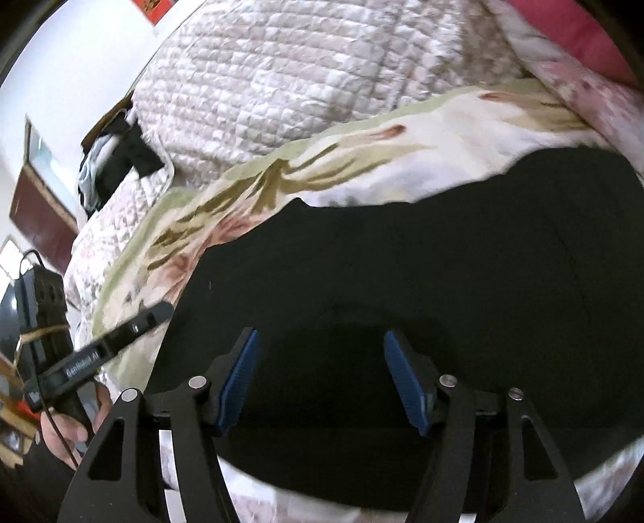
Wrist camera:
Distance of the surface at (312, 66) from the lens (mm)? Roughly is fine.
342 millimeters
Is the surface at (341, 158) farther from the camera than the surface at (197, 465), or is it the other way around?
the surface at (341, 158)
distance camera the surface at (205, 100)
(Unit: mm) Roughly is fine.
434 millimeters
Now determine: the surface at (277, 95) or the surface at (384, 327), which is farther from the camera?
the surface at (277, 95)
I want to know how far the surface at (161, 332) is from the camera. (Unit: mm) Roughly is fine.
251 millimeters
